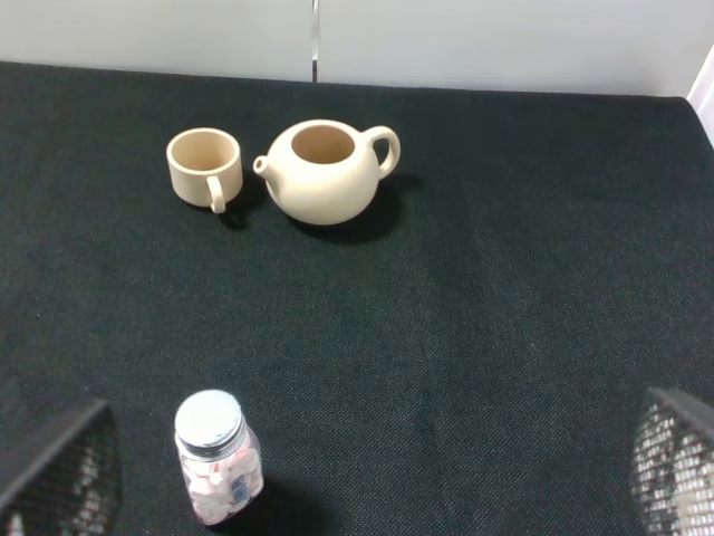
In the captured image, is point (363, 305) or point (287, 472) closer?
point (287, 472)

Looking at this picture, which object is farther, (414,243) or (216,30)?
(216,30)

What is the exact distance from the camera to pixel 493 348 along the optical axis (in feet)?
1.53

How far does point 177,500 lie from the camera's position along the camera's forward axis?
1.247 feet

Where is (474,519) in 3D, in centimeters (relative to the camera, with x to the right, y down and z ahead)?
(6.5, 14.2, 38.7)

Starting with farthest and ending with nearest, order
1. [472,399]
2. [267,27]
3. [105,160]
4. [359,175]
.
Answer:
1. [267,27]
2. [105,160]
3. [359,175]
4. [472,399]

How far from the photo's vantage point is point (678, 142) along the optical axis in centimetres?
63.9

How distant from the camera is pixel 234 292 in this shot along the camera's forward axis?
480 mm

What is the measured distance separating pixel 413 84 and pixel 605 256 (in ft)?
0.89

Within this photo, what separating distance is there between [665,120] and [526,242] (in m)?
0.24

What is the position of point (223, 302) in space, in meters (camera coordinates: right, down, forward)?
(-0.095, 0.023, 0.475)

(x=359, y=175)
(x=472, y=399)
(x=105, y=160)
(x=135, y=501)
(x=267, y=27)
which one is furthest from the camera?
(x=267, y=27)

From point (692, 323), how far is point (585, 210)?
0.409 feet

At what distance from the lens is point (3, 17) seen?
625mm

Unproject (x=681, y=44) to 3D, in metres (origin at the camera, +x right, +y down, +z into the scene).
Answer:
(0.313, -0.219, 0.667)

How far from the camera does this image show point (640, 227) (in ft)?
1.83

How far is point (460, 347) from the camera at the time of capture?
46.4 centimetres

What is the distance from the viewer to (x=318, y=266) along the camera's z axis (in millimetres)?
503

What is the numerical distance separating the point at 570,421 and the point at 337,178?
22.8 cm

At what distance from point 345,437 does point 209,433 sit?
11.7cm

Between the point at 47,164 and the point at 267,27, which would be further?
the point at 267,27

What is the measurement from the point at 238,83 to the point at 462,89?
0.22 m

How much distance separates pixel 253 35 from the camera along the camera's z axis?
64.4cm
